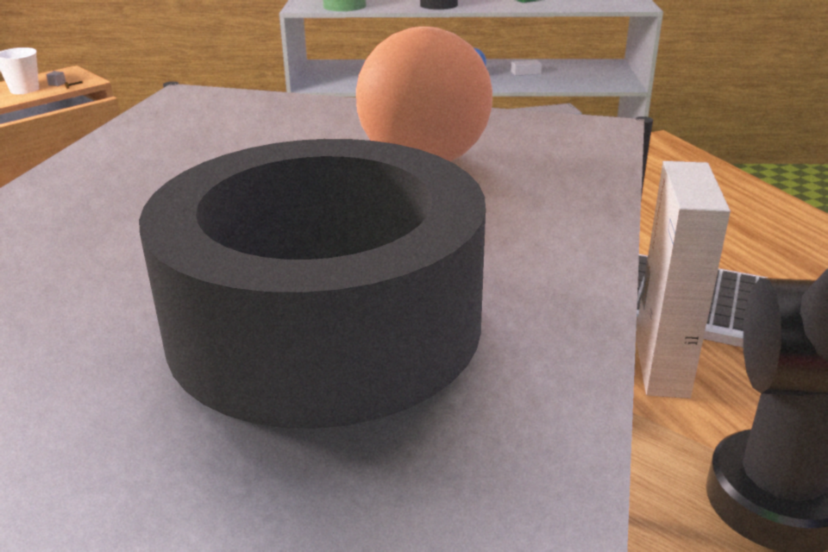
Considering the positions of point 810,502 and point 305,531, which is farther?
point 810,502

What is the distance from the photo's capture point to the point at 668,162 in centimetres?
72.1

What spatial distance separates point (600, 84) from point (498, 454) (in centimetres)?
183.3

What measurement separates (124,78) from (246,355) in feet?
10.874

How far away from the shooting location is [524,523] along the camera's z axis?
0.687ft

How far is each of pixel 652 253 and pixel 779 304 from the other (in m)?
0.235

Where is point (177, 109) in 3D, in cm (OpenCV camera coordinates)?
(-14.1, -9.9, 48.3)

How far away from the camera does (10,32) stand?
3161 mm

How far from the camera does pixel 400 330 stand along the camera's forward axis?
23.2 cm

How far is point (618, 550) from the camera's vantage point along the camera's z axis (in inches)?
7.93

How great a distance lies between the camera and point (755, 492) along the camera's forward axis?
0.592m

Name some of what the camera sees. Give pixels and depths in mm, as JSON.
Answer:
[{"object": "ball", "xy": [425, 92], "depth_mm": 362}]

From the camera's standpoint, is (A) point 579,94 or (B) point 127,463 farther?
(A) point 579,94

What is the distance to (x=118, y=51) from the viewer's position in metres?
3.189

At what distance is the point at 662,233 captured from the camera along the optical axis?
0.706m

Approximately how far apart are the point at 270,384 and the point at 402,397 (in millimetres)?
40

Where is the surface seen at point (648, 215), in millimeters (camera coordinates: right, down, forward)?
(305, -79, 1054)

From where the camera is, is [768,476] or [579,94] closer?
[768,476]
